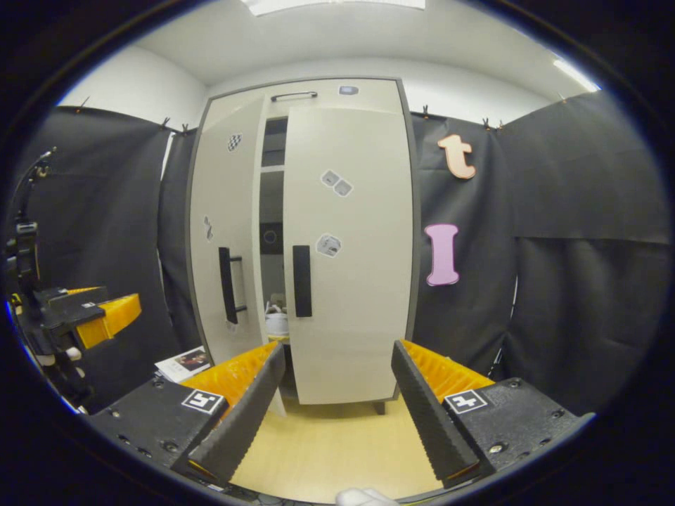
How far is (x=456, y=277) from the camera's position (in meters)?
0.991

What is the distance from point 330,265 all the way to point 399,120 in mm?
393

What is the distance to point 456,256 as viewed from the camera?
0.987 metres

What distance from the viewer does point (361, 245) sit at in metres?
0.419

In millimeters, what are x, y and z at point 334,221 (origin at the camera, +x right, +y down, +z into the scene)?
(-6, -64, 403)

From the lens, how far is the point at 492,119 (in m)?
0.863

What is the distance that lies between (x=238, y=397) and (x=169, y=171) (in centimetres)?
122.4

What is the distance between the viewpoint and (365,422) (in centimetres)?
47.2

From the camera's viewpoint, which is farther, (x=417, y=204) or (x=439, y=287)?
(x=439, y=287)

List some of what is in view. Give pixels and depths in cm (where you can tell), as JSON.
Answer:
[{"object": "white shoe", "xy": [276, 320], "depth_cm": 50.9}, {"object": "floor", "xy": [332, 443]}]

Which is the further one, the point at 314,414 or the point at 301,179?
the point at 314,414

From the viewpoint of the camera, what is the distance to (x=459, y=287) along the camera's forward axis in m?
0.992

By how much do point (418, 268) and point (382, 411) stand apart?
20.41 inches

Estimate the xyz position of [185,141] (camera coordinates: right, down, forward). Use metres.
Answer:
(-0.783, -0.667, 0.829)

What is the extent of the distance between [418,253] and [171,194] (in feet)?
3.596

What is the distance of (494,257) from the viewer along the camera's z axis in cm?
94.5

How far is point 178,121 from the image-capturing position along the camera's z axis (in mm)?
785

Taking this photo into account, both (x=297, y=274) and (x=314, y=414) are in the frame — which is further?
(x=314, y=414)
